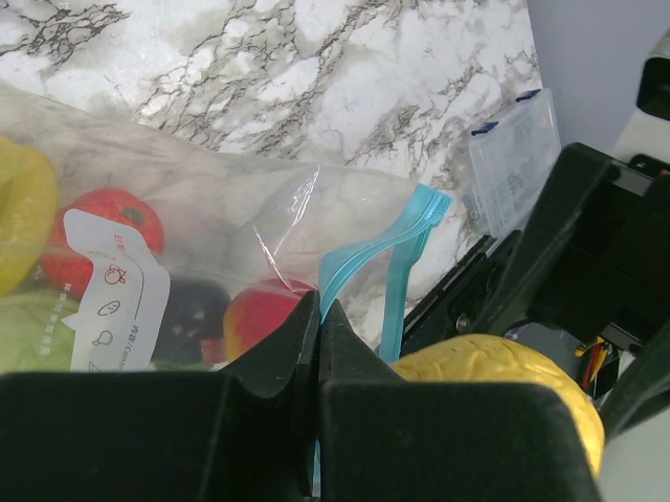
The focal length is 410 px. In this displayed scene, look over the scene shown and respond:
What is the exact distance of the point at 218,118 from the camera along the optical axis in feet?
1.08

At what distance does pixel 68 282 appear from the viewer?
0.23 metres

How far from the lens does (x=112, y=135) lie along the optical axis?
0.938ft

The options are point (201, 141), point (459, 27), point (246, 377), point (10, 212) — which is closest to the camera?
point (246, 377)

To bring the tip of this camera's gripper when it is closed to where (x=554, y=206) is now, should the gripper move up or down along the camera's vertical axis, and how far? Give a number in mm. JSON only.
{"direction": "up", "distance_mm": 43}

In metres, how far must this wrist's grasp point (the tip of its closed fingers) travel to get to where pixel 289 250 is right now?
0.23

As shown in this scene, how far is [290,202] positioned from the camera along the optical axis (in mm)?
380

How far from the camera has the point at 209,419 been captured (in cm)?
3.5

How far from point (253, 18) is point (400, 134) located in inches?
7.69

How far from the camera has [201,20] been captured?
1.030 feet

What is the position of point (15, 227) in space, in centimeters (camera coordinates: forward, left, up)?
(23.8, 19.0, 1.7)

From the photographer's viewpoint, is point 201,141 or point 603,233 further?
point 201,141

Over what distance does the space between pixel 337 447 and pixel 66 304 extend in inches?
9.97

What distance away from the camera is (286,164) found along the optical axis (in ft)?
1.22

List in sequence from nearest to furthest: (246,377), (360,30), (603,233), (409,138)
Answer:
1. (246,377)
2. (603,233)
3. (360,30)
4. (409,138)

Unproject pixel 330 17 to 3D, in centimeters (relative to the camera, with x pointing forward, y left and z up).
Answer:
(38.7, 0.7, 22.7)

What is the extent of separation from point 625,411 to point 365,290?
298 mm

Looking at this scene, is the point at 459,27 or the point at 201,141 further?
the point at 459,27

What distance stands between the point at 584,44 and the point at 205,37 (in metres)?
0.57

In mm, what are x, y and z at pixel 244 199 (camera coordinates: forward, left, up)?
(353, 80, 49)

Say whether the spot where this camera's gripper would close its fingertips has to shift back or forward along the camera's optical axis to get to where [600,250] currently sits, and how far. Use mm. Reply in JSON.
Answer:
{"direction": "forward", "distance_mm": 57}

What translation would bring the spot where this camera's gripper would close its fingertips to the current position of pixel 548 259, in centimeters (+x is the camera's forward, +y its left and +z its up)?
(5.1, -10.9, 1.7)

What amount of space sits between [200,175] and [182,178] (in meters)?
0.01

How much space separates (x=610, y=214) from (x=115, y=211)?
28.7cm

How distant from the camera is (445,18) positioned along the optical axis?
0.49m

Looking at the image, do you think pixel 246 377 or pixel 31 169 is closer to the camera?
pixel 246 377

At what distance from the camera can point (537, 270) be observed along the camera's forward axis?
0.653 feet
